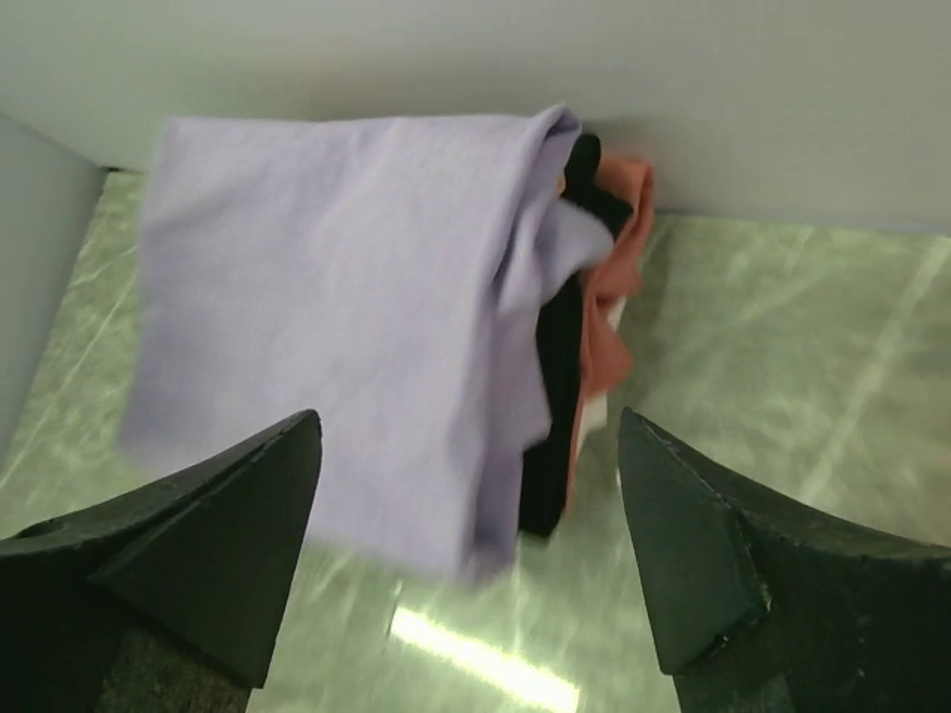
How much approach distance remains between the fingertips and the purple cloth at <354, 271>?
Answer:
Still 6 inches.
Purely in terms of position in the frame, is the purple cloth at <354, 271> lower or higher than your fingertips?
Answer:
In the frame, the purple cloth at <354, 271> appears higher than the fingertips.
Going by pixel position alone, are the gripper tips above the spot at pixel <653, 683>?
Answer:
Yes.
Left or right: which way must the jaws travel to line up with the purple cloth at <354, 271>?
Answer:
My answer: left.
